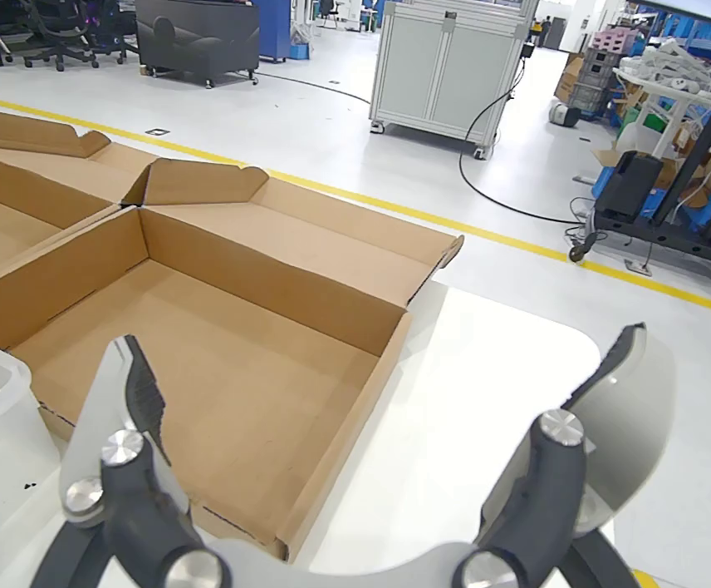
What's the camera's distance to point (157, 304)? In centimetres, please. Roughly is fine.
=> 42 cm
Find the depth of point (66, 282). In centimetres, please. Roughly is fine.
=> 39 cm
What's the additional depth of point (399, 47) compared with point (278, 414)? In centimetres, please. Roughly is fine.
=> 242 cm
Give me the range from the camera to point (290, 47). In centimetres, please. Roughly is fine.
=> 492 cm
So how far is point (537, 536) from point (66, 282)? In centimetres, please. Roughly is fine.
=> 46 cm
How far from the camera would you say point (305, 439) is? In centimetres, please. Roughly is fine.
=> 32 cm
